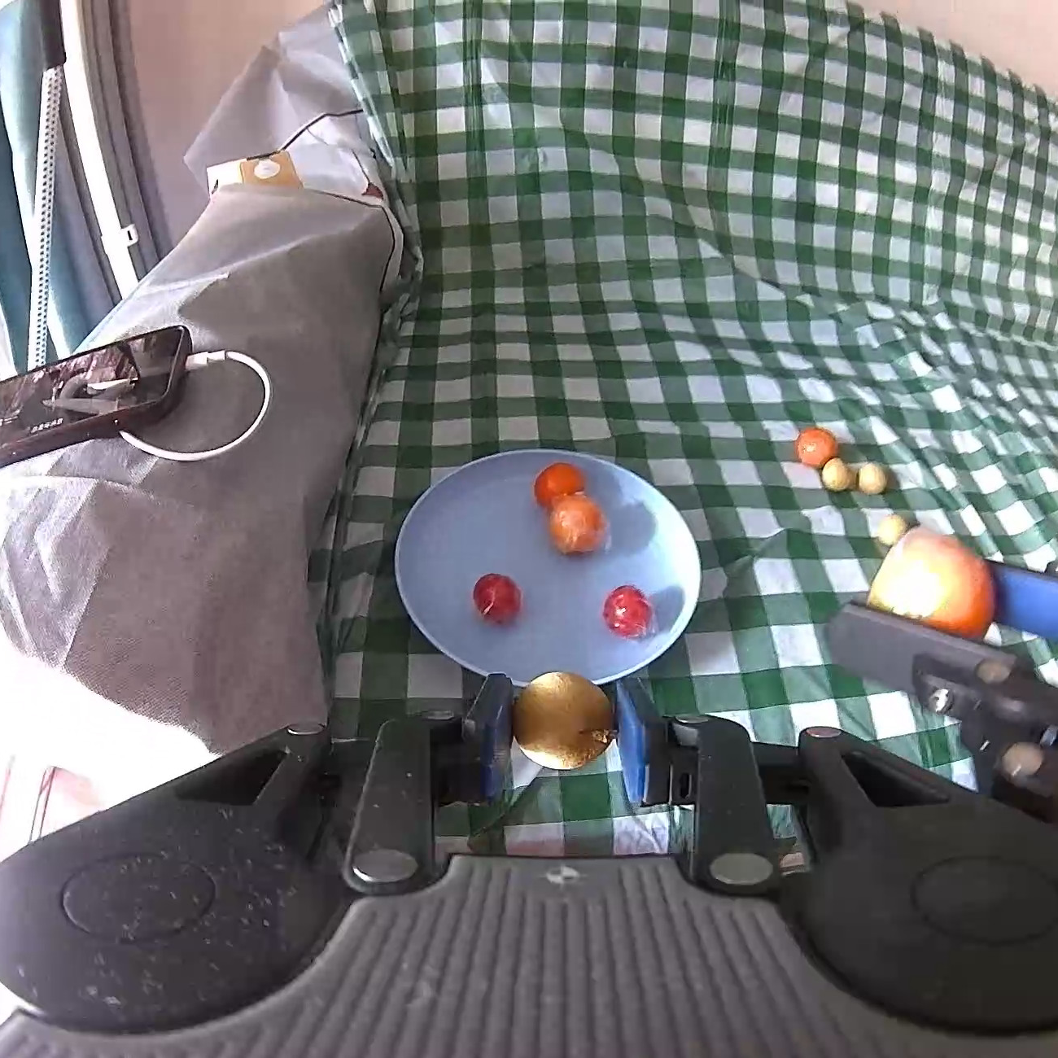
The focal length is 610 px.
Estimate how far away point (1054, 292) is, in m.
0.663
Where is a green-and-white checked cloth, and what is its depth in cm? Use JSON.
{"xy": [686, 240], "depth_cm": 62.7}
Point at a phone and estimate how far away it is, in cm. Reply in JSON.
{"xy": [116, 387], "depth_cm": 24.4}
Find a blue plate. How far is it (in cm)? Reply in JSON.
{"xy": [478, 523], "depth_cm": 41.1}
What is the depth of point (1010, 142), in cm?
54.7
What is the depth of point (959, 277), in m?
0.673
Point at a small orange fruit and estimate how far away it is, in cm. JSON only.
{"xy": [577, 523], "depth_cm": 39.1}
